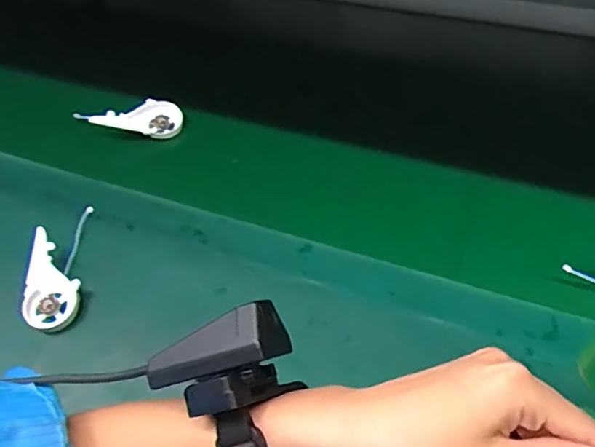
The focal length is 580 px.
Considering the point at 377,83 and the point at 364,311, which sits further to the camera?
the point at 377,83

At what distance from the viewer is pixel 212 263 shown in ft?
1.771

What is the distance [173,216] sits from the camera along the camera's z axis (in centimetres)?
58.1

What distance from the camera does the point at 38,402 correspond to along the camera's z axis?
31.7 cm

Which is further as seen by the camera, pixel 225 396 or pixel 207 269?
pixel 207 269

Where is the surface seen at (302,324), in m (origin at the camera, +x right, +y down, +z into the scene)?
(0.005, 0.083, 0.482)

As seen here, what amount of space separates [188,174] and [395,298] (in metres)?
0.329

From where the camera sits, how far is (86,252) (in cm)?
56.6

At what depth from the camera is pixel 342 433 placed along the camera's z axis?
26.6 cm

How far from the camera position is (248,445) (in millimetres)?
286

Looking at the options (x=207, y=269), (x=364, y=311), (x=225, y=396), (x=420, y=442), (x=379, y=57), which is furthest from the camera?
(x=379, y=57)

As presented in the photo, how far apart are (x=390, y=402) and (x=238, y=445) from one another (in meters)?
0.079

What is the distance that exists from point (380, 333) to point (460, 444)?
9.02 inches

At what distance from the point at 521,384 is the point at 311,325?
245mm

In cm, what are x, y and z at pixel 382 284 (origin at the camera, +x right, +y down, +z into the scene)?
(7.2, 5.2, 49.7)

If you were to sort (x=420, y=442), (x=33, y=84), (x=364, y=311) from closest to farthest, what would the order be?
(x=420, y=442) → (x=364, y=311) → (x=33, y=84)

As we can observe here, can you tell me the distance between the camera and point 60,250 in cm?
55.4

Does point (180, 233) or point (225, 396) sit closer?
point (225, 396)

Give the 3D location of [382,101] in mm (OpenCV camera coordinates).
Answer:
(239, -340, 1630)

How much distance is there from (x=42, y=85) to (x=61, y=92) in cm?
5.5

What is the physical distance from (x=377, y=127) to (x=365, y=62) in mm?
265

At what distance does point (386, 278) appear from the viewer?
1.638ft

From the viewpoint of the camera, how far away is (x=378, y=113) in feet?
5.502
